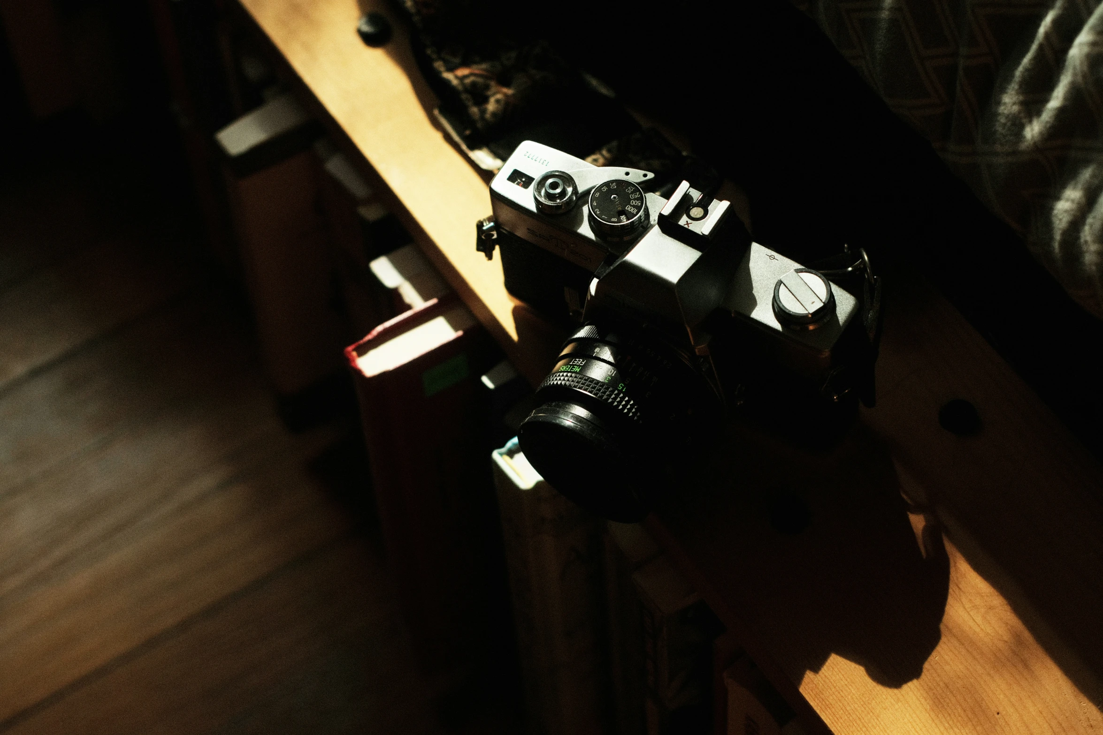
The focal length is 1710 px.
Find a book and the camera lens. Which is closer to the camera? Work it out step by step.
Book: pixel (432, 476), depth ≈ 74.4 cm
Camera lens: pixel (618, 419), depth ≈ 58.2 cm
Depths: 58.2 < 74.4
Answer: camera lens
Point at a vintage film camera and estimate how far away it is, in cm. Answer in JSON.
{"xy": [662, 326], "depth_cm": 59.2}
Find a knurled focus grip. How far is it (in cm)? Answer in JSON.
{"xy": [593, 391], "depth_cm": 58.3}
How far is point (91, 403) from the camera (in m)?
0.94
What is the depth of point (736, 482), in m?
0.62
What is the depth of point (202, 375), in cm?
95.4
